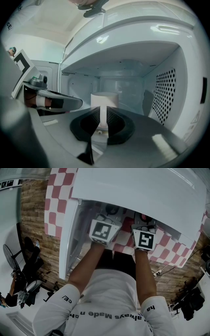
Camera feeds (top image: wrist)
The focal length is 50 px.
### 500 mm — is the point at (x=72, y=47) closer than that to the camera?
no

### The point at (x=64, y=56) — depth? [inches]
76.5 in

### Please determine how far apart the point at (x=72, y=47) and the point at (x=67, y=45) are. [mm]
1175 mm

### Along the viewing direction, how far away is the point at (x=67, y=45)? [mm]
1708 mm

